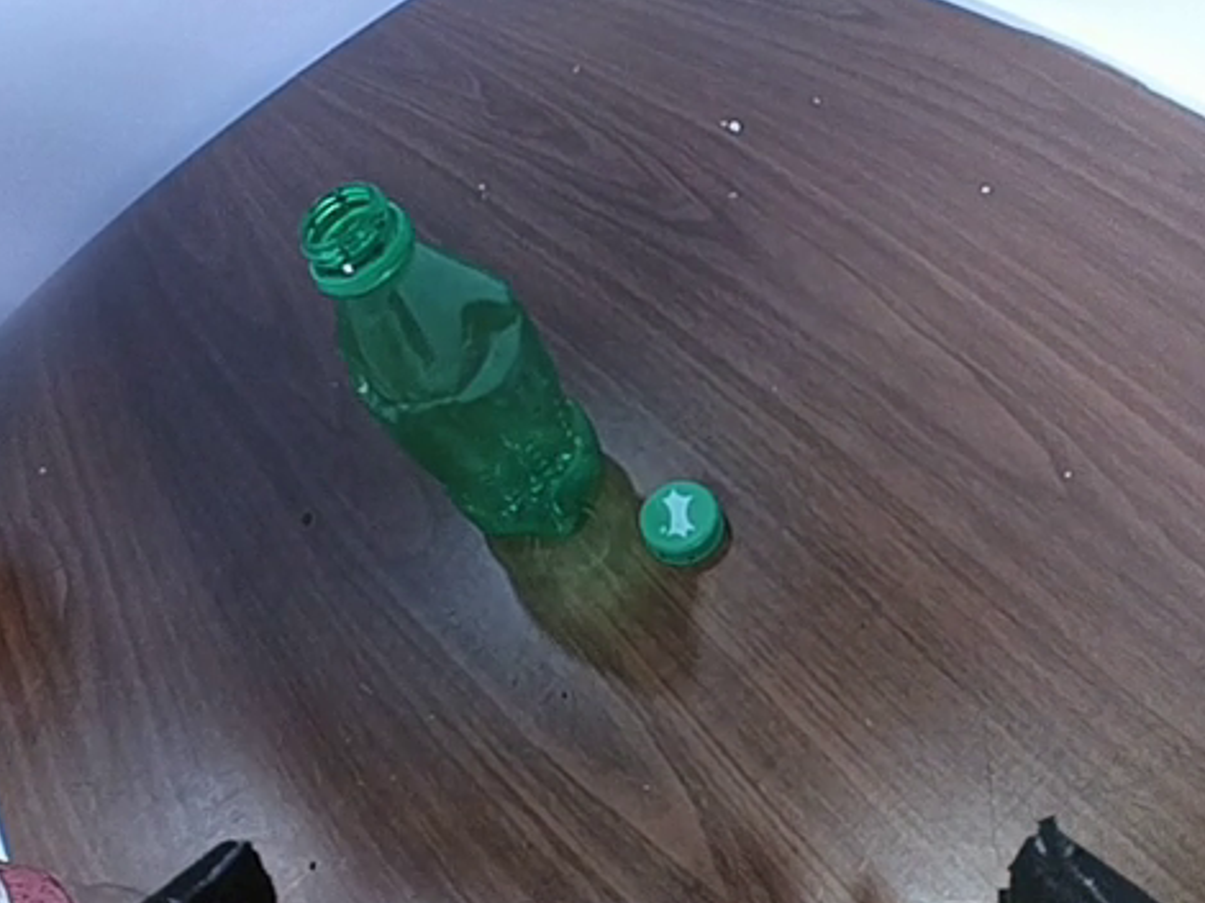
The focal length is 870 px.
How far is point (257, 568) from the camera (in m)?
0.366
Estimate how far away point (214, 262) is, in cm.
50.2
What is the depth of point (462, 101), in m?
0.521
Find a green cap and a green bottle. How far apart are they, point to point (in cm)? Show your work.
Green cap: at (680, 519), depth ≈ 31.3 cm
Green bottle: at (452, 368), depth ≈ 25.0 cm
Difference in the image plane ≈ 8.6 cm
Depth difference = 31.3 − 25.0 = 6.3 cm
Distance = √(difference in the image plane² + depth difference²) = √(8.6² + 6.3²) = 10.7 cm
